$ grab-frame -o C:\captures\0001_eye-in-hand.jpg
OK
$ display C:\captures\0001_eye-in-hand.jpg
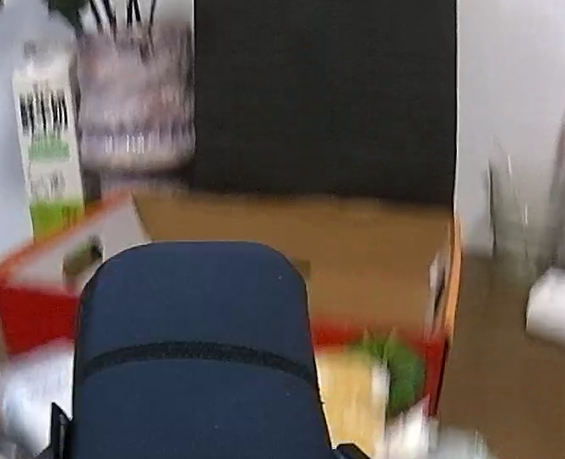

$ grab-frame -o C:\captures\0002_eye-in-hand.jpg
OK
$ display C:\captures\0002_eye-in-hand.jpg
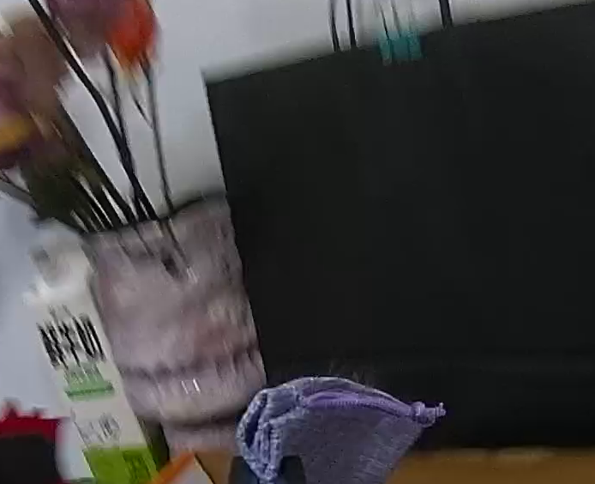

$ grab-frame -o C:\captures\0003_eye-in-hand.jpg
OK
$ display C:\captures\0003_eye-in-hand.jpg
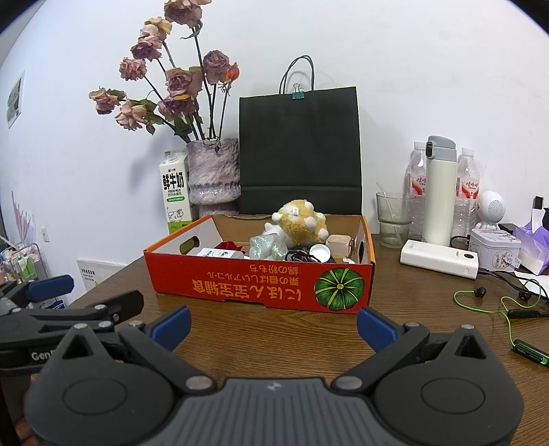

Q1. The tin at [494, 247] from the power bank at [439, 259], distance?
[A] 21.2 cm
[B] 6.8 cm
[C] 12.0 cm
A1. [C]

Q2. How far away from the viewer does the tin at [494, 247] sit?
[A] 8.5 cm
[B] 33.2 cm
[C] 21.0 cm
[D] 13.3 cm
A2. [B]

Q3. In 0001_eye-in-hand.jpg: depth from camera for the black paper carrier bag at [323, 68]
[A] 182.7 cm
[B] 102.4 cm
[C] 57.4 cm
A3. [C]

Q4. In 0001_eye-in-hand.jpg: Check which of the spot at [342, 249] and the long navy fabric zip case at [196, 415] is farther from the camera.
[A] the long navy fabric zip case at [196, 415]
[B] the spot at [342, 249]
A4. [B]

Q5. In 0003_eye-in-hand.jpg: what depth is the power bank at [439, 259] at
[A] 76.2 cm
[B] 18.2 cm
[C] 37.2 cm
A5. [C]

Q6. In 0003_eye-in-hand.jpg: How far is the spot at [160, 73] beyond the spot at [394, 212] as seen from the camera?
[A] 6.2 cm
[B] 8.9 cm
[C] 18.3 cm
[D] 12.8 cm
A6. [D]

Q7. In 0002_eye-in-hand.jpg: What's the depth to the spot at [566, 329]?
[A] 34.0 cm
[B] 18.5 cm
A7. [A]

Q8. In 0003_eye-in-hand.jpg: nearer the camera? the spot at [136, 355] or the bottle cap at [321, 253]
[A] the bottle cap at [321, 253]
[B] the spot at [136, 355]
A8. [B]

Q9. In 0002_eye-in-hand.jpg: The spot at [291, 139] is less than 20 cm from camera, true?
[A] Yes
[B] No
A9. [B]

